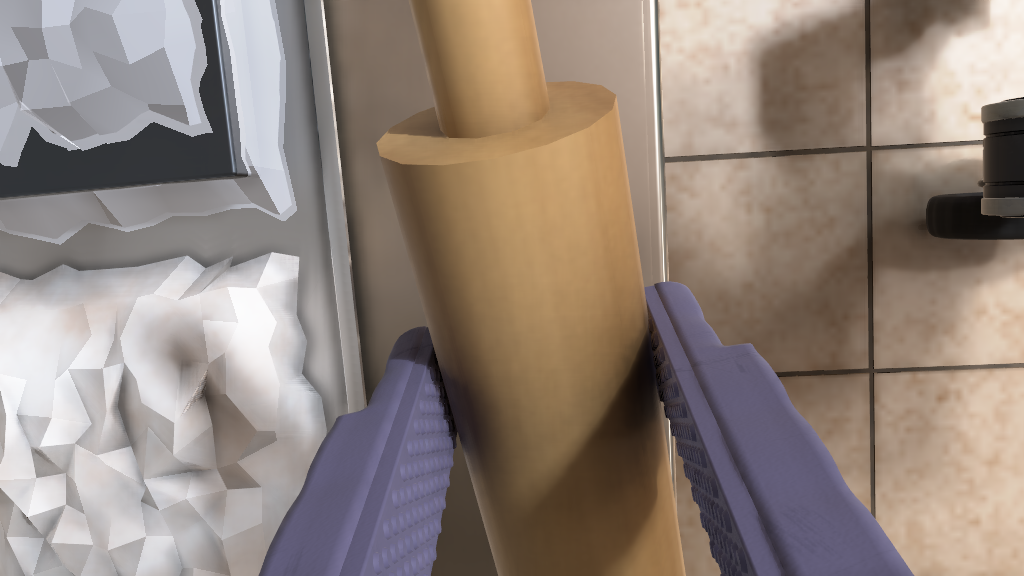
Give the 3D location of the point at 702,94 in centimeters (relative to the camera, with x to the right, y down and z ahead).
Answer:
(27.8, -28.2, 124.2)

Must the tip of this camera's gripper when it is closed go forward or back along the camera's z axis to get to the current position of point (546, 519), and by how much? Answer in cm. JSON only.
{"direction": "back", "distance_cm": 2.3}

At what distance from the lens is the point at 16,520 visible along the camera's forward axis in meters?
0.369

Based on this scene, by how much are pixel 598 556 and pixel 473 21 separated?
116 mm

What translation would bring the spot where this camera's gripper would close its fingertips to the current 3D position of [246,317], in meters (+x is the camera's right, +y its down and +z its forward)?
(-0.124, -0.003, 0.162)

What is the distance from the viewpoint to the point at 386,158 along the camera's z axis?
159mm

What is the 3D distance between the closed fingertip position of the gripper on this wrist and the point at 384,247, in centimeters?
20.2

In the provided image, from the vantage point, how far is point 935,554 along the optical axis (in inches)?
50.88

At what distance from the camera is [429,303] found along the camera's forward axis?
171 millimetres

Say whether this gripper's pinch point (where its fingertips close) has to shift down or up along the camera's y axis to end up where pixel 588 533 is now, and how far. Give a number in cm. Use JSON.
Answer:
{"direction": "down", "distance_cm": 3.8}

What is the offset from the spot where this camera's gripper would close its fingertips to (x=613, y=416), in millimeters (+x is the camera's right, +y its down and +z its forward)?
(12, 11, -32)

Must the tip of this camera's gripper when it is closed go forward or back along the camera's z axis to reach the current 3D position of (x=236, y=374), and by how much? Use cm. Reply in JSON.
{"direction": "forward", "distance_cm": 15.7}

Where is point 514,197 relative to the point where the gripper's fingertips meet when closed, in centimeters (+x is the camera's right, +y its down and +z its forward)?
(-0.8, -3.1, -5.8)

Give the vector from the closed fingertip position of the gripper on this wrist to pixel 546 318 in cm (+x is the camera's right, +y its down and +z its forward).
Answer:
(-0.2, -1.0, -4.6)

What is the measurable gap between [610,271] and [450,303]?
0.103 feet

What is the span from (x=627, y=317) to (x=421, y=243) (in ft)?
0.144

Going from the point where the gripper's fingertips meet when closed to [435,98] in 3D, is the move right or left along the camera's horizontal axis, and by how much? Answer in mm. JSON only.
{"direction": "left", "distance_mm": 23}

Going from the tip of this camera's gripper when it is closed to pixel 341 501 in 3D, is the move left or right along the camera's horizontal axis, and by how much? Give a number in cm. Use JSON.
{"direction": "left", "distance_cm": 3.5}

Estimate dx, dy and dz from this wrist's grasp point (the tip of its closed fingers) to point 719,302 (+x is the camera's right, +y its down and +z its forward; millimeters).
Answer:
(301, 6, 1065)

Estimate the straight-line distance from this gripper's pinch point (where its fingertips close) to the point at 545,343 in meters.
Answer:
0.045
